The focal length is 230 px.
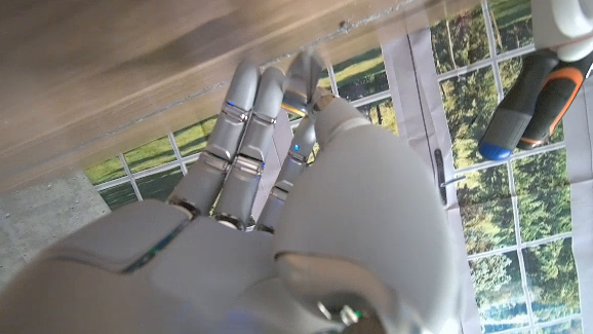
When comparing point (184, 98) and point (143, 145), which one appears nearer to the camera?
point (184, 98)

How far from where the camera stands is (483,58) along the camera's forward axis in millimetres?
487

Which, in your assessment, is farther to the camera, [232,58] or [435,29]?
[435,29]

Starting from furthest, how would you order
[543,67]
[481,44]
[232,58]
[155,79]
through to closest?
[481,44] → [543,67] → [232,58] → [155,79]

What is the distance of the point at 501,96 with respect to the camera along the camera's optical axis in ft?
1.599

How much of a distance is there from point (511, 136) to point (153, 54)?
341 millimetres

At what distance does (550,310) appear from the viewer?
533 millimetres

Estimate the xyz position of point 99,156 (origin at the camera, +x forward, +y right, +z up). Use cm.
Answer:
(44.5, -38.0, 1.7)

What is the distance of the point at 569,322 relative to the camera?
0.533m

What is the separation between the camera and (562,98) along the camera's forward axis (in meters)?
0.250

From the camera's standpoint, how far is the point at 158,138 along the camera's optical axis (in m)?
0.528

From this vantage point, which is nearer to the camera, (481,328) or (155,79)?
(155,79)

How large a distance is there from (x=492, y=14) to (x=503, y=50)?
2.79 inches

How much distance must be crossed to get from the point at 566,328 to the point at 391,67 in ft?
2.370

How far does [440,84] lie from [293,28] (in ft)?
1.476

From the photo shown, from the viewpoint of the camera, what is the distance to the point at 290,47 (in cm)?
23.5

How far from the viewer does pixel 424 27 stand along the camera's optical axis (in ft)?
1.599

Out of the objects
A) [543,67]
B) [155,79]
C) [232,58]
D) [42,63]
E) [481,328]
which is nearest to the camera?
[42,63]

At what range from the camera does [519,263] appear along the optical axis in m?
0.528

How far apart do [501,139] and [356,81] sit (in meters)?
0.313

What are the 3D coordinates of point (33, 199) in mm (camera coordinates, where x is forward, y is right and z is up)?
(485, -555, -65)

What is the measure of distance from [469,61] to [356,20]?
0.411m

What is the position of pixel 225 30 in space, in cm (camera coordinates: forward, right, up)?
(14.2, -4.3, 7.6)
